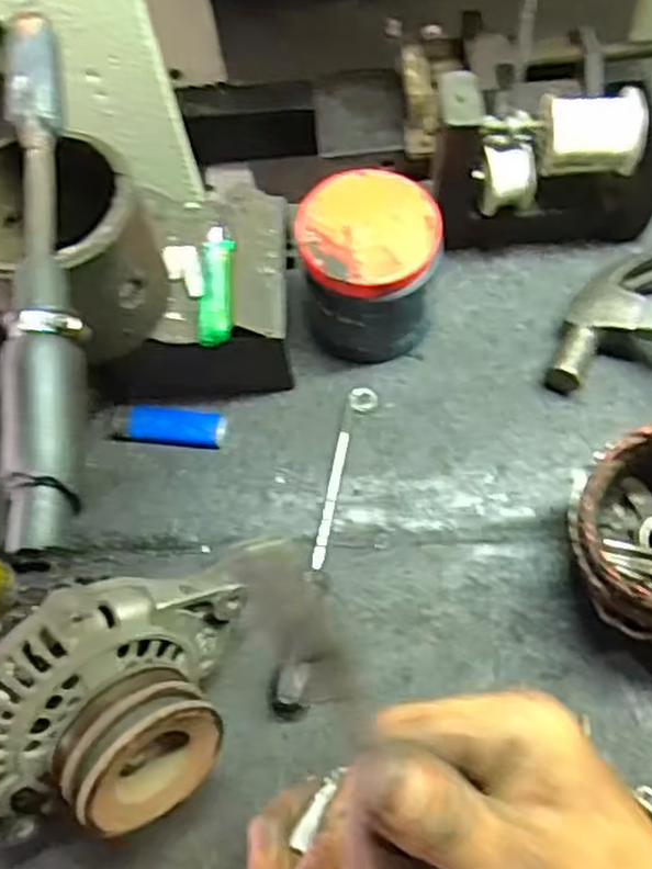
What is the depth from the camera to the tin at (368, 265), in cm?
56.0
